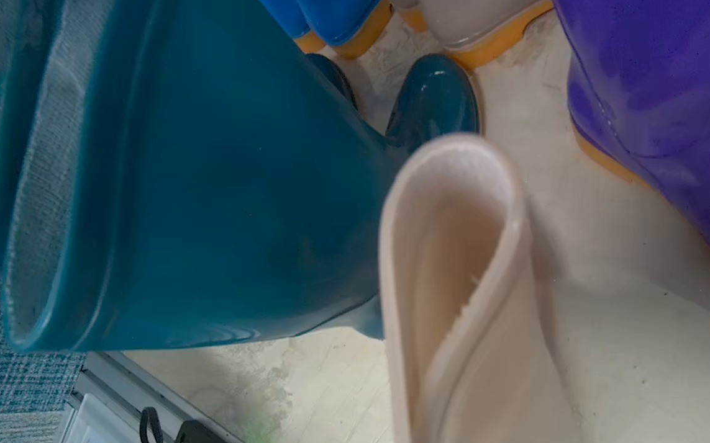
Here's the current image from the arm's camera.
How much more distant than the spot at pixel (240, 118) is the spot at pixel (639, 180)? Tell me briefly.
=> Looks like 95 millimetres.
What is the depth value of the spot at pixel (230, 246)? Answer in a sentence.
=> It's 188 millimetres away.
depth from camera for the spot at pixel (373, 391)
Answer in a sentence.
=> It's 367 millimetres away.
